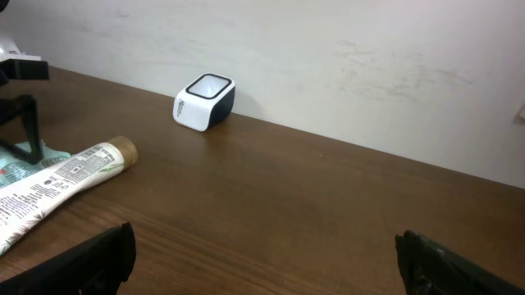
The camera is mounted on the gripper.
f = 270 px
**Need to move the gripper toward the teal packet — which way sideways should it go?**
Left.

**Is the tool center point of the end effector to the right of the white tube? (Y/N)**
Y.

